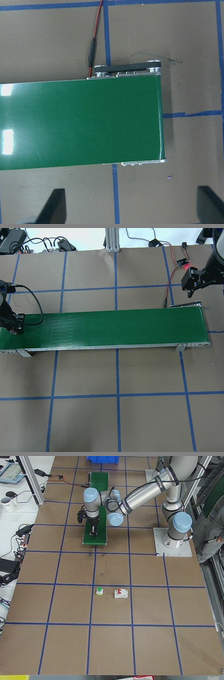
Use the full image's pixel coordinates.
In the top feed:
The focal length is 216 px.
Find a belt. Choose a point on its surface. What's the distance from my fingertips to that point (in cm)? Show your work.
Where the fingertips would meet: pixel (129, 191), depth ≈ 16.0 cm
Belt: pixel (57, 121), depth ≈ 38.0 cm
Forward = object depth - fingertip depth = 38.0 - 16.0 = 22.0 cm
Right of the fingertips ≈ -11.3 cm
Down from the fingertips ≈ -4.2 cm
Straight-line distance = √(forward² + right² + down²) = √(22.0² + (-11.3)² + (-4.2)²) = 25.1 cm
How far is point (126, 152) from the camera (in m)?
0.39
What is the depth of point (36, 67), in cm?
44.3
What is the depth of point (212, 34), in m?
0.46
